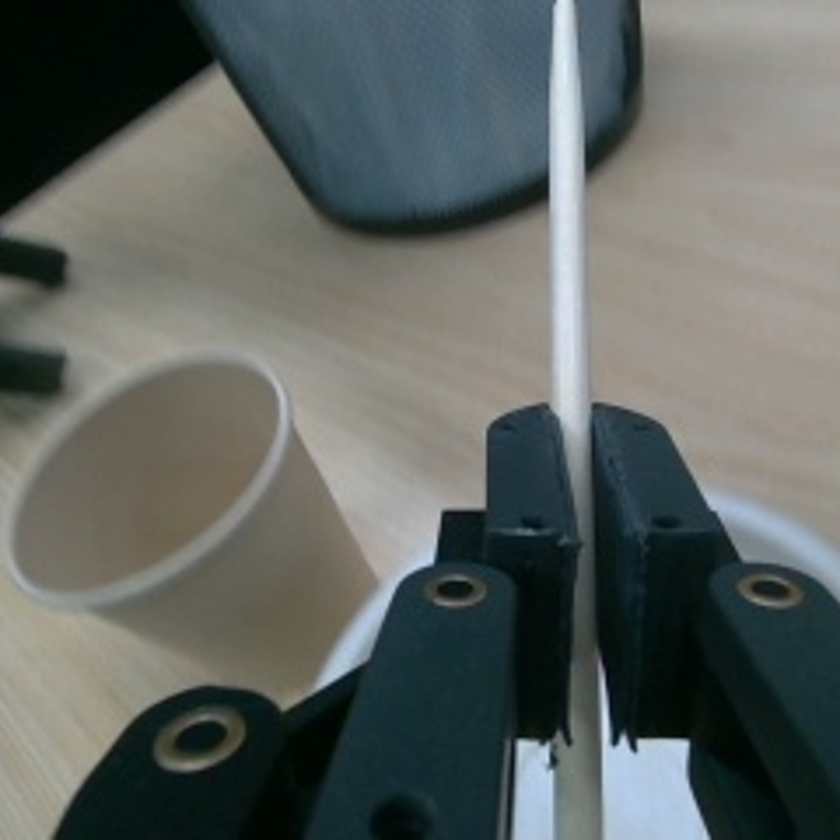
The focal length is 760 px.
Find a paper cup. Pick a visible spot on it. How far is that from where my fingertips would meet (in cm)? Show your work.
Where the fingertips would meet: at (566, 464), depth ≈ 11.2 cm
Paper cup: at (204, 575), depth ≈ 16.8 cm
Ahead = object depth − fingertip depth = 16.8 − 11.2 = 5.6 cm
Right of the fingertips ≈ -7.5 cm
Down from the fingertips ≈ 2.8 cm
Distance = √(ahead² + right² + down²) = √(5.6² + (-7.5)² + 2.8²) = 9.8 cm
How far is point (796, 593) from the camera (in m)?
0.070
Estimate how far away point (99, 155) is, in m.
0.524
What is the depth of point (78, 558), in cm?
19.5
